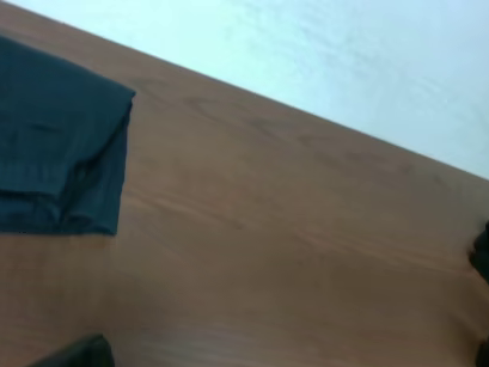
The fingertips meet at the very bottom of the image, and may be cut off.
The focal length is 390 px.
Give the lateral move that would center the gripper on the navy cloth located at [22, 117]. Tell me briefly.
282 millimetres to the left or so.
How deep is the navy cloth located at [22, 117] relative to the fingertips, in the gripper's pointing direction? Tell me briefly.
I'd say 326 millimetres.
